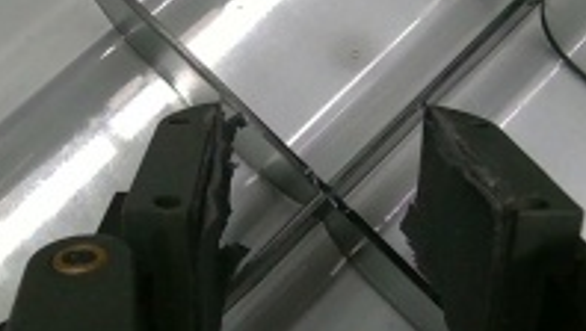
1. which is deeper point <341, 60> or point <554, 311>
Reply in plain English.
Of point <341, 60> and point <554, 311>, the one with the larger depth is point <341, 60>.
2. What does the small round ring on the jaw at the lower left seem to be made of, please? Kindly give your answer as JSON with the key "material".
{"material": "brass-coloured metal"}
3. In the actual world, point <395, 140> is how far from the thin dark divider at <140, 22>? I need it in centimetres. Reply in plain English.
Measured point to point, point <395, 140> and the thin dark divider at <140, 22> are 5 cm apart.
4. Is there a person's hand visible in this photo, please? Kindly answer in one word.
No
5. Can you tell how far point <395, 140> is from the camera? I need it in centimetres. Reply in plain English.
From where the picture was taken, point <395, 140> is about 12 cm away.
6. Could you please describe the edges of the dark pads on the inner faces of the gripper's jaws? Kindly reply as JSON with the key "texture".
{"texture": "rough and ragged"}
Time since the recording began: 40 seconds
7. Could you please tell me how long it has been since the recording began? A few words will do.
40 seconds
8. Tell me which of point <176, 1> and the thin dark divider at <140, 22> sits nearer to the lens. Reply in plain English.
Between point <176, 1> and the thin dark divider at <140, 22>, the one more in the foreground is the thin dark divider at <140, 22>.
